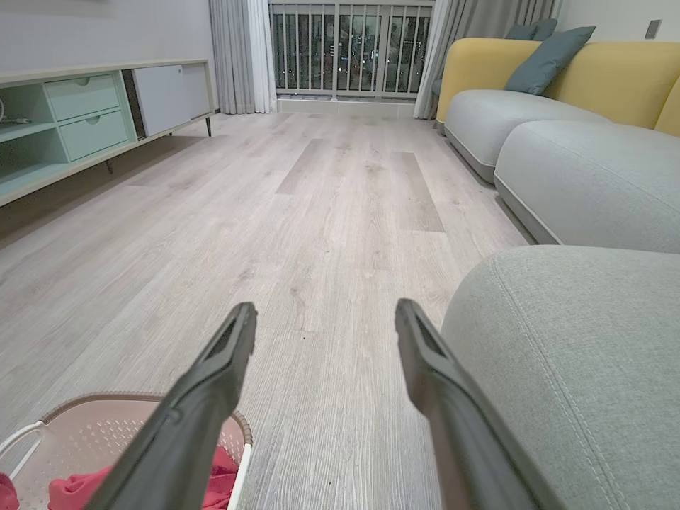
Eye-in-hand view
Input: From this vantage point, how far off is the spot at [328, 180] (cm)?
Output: 190.7 centimeters.
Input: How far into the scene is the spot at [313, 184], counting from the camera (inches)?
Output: 72.3 inches.
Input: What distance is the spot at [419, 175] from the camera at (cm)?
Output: 201.7 centimeters.
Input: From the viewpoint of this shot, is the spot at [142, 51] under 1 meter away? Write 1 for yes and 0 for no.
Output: 0
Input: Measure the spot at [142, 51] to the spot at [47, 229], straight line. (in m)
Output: 1.583 meters.
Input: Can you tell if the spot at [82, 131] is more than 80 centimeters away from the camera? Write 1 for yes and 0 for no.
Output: 1
